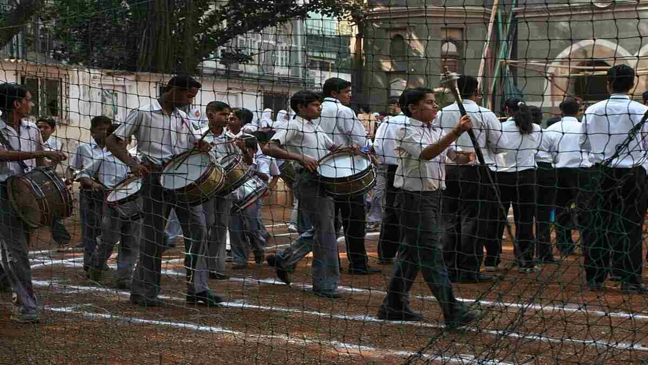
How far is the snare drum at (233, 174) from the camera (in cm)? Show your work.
Edges: (231, 153), (230, 193)
Real size ~ 31.9 cm
Size in pixels = sqrt((231 - 230)**2 + (193 - 153)**2) = 40 px
Focal length ~ 920 px
Distance from the camera = focal length * real size / size in pixels = 920 * 31.9 / 40 = 733.7 cm
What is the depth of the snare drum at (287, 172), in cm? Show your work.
Edges: (285, 160), (289, 188)
Real size ~ 29.0 cm
Size in pixels = sqrt((289 - 285)**2 + (188 - 160)**2) = 28 px
Distance from the camera = focal length * real size / size in pixels = 920 * 29.0 / 28 = 952.9 cm
